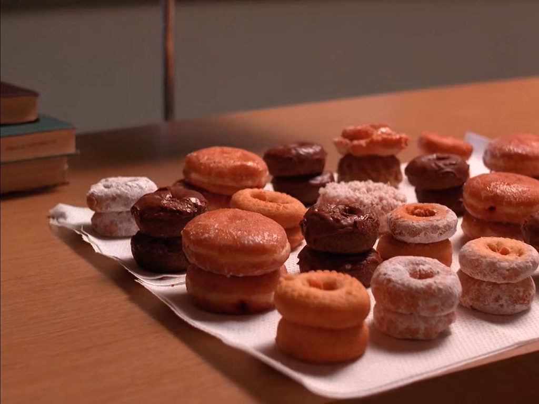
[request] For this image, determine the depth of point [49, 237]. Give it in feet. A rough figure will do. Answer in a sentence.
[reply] The depth of point [49, 237] is 4 ft.
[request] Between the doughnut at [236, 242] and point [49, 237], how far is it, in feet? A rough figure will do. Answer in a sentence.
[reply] Measured in 3D, the distance from point [49, 237] to the doughnut at [236, 242] is 1 ft.
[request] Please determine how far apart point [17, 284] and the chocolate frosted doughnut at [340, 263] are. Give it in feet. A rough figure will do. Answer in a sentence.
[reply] Taking depth into account, point [17, 284] and the chocolate frosted doughnut at [340, 263] are 1 ft apart.
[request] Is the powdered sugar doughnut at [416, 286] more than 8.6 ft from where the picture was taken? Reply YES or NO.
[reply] NO.
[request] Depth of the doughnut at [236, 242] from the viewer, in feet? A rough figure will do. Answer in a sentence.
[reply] From the viewpoint of this photo, the doughnut at [236, 242] is 4 ft away.
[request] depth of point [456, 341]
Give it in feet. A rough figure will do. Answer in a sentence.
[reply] The range from the camera to point [456, 341] is 4 ft.
